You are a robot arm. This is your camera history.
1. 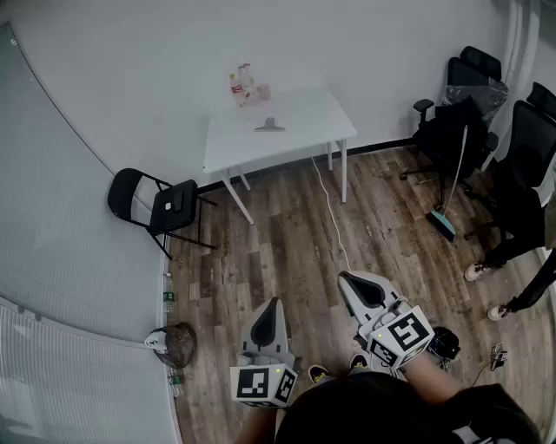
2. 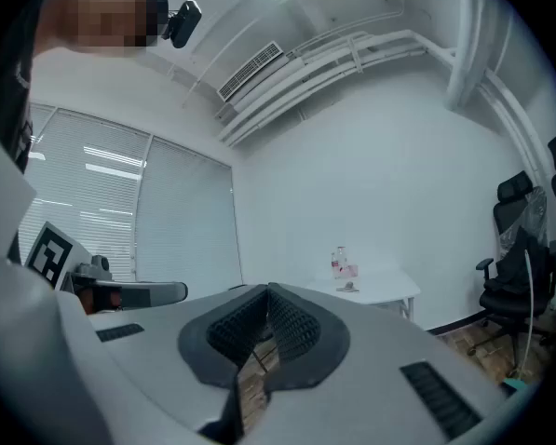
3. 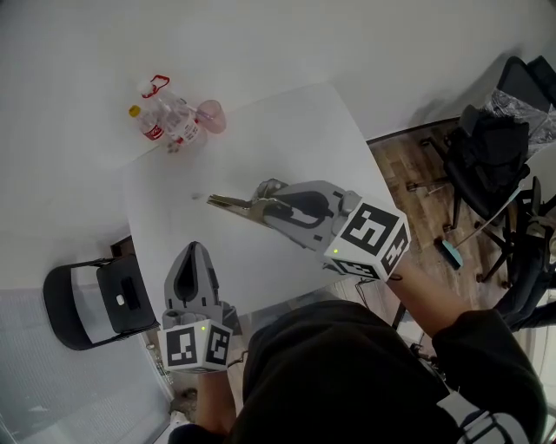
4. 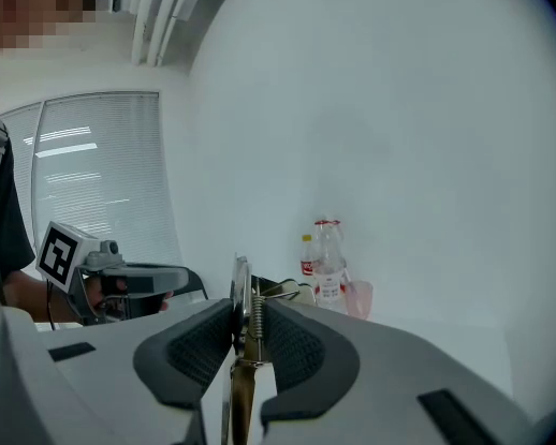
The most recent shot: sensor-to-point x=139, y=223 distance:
95.2 cm
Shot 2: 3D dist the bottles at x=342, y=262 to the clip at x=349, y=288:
39.6 cm
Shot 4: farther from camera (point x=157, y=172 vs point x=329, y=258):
point x=157, y=172
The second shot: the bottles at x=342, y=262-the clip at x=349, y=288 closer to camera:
the clip
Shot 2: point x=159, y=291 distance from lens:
12.1 cm
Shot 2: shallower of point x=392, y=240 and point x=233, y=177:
point x=392, y=240
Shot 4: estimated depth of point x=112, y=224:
82.3 cm
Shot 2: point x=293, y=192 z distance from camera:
163.2 cm
